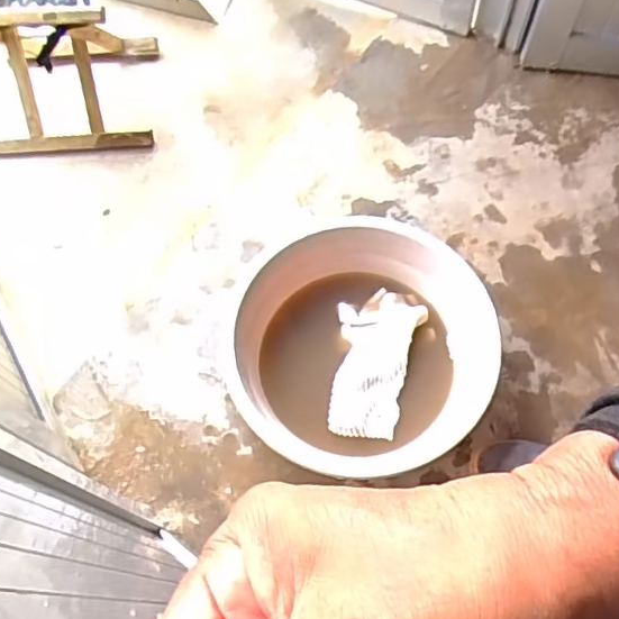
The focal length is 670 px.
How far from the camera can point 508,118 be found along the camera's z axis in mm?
1229

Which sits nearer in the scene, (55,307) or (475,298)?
(475,298)

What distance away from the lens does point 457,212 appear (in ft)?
3.756

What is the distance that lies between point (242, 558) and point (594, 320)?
1025 mm

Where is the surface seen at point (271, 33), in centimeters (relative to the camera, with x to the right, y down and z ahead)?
(-7.5, -54.3, 133.8)

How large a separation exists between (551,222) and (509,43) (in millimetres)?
392

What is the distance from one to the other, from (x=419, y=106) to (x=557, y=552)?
1183mm

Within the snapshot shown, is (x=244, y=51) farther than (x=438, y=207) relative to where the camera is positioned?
Yes

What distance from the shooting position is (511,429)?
99.0 cm

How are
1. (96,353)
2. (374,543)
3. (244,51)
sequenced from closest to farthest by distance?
(374,543) → (96,353) → (244,51)

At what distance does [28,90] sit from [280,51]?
47.5 cm

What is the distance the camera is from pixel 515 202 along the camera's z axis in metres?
1.152

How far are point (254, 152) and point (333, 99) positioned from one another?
179mm

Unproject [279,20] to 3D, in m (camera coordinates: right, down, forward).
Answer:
(-0.060, -0.569, 1.343)

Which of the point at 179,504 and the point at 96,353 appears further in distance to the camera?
the point at 96,353

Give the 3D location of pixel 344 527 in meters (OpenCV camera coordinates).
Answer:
(0.008, 0.049, 0.150)

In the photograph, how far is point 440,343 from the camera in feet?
3.290

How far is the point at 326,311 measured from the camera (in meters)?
1.046

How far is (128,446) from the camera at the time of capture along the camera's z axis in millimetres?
993

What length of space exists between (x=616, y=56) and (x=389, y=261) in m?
0.607

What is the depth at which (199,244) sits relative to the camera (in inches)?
44.92

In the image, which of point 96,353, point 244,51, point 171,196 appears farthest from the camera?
point 244,51

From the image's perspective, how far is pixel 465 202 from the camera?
1153 millimetres
